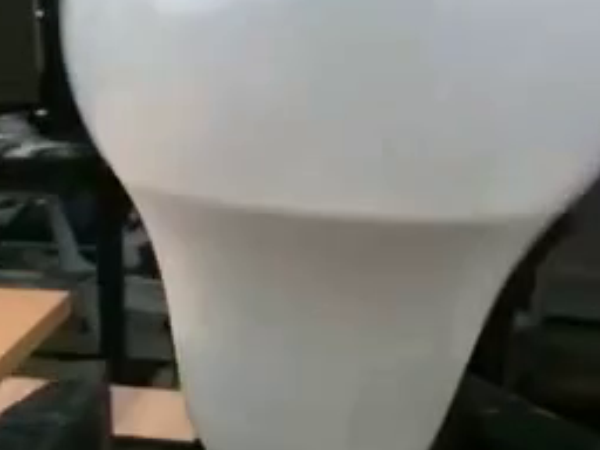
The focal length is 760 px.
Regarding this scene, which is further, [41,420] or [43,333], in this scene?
[43,333]

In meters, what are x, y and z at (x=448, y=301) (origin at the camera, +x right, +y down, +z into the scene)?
(0.013, 0.007, 0.070)

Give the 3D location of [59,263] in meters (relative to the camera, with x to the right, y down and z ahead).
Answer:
(-0.842, 0.134, 2.557)

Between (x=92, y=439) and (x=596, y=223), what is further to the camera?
(x=596, y=223)

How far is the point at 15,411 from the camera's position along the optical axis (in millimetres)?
82

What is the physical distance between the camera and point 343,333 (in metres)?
0.069

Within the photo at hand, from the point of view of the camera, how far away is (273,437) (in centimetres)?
7.6

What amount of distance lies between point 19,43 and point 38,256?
951 mm

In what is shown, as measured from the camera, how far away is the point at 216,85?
5.8cm

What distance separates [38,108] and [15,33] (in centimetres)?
32.0

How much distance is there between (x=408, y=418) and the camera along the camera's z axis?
3.06 inches

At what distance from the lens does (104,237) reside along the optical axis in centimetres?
194.7

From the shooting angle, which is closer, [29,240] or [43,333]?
[43,333]

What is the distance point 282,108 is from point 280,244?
0.45 inches

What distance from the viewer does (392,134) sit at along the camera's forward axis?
5.8cm

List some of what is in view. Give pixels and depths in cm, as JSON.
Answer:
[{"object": "lightbulb", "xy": [362, 167], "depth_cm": 5.9}]

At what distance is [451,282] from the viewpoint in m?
0.068
